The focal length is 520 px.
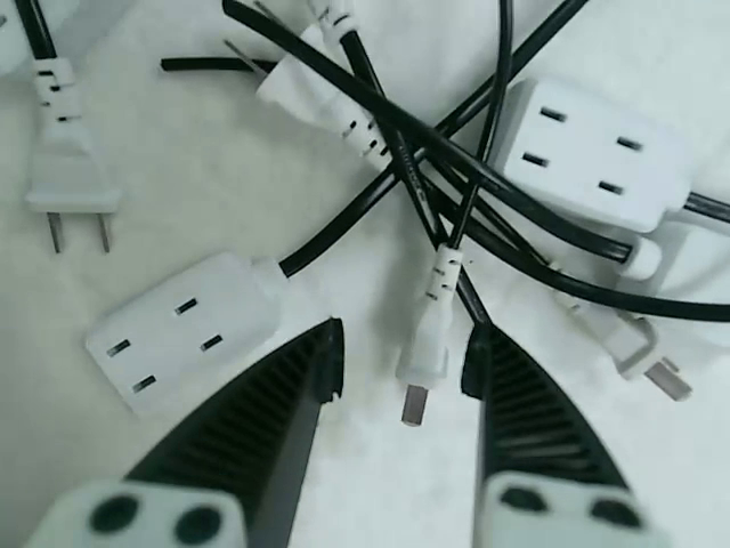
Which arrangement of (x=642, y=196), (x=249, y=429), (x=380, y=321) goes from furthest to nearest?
(x=380, y=321) → (x=642, y=196) → (x=249, y=429)

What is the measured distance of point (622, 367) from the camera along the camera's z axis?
145mm

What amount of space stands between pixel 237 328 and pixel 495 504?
0.087m

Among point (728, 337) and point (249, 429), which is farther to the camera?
point (728, 337)

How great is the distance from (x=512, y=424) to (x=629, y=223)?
75mm

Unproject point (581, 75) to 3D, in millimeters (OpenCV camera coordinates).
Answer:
(64, -55, 151)

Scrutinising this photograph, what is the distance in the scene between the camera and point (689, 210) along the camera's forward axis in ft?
0.492

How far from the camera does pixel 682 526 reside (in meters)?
0.174

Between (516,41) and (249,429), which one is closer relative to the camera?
(249,429)

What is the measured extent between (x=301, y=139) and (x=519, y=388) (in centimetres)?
9.2

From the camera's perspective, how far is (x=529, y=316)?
0.162 metres

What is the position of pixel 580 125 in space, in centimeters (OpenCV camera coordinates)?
(5.7, -3.6, 13.4)

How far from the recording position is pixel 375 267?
0.520 feet

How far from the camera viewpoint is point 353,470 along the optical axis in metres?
0.170

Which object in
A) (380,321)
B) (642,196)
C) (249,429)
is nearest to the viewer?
(249,429)

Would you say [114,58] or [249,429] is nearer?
[249,429]

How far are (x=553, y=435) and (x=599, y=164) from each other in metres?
0.077

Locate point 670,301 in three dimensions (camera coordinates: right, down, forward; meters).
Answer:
(0.081, 0.009, 0.136)

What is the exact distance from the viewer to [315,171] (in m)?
0.154

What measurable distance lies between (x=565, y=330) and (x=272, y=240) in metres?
0.095

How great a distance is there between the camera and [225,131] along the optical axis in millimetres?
152

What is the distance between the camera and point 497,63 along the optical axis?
0.140 meters

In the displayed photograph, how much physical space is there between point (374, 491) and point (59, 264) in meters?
0.122
